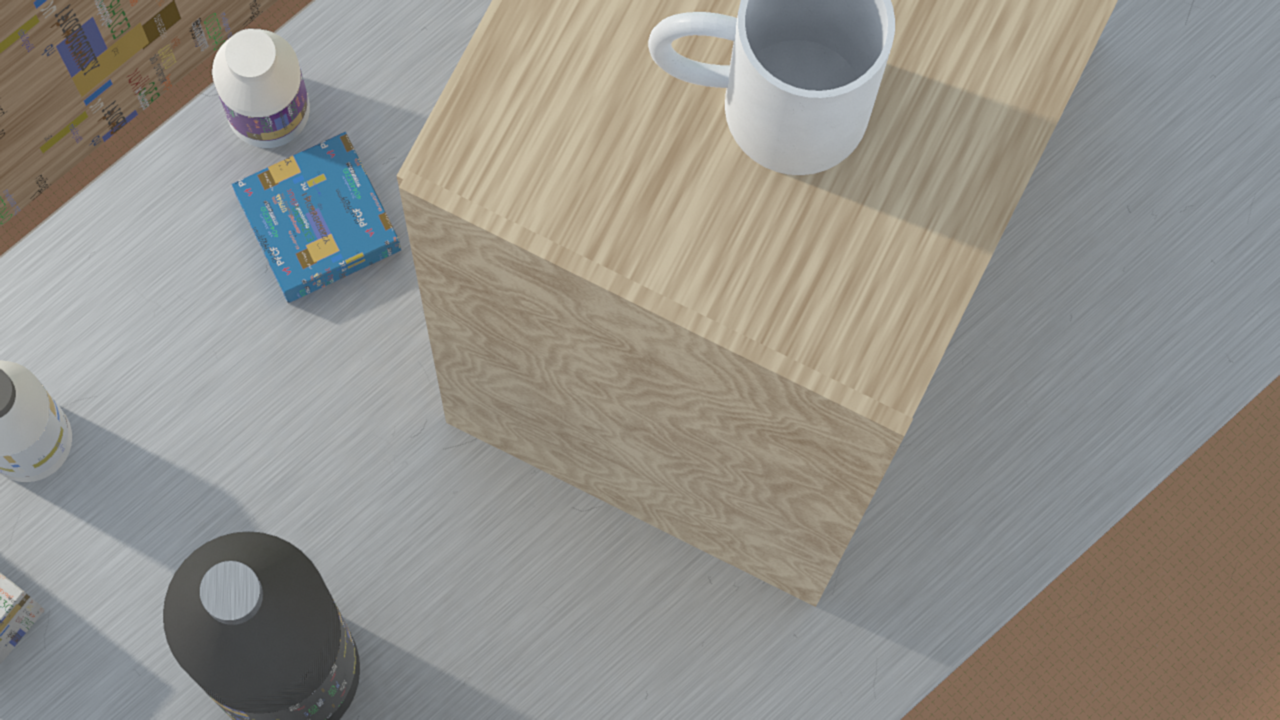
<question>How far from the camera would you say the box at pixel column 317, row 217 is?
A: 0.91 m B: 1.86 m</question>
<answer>B: 1.86 m</answer>
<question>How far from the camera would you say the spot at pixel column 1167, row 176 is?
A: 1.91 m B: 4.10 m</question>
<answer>A: 1.91 m</answer>
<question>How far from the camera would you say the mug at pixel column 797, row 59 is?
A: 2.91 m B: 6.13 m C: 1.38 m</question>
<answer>C: 1.38 m</answer>
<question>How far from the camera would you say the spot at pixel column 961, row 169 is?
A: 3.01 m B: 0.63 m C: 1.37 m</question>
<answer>C: 1.37 m</answer>
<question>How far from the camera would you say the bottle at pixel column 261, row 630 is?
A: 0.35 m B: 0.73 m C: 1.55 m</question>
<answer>C: 1.55 m</answer>
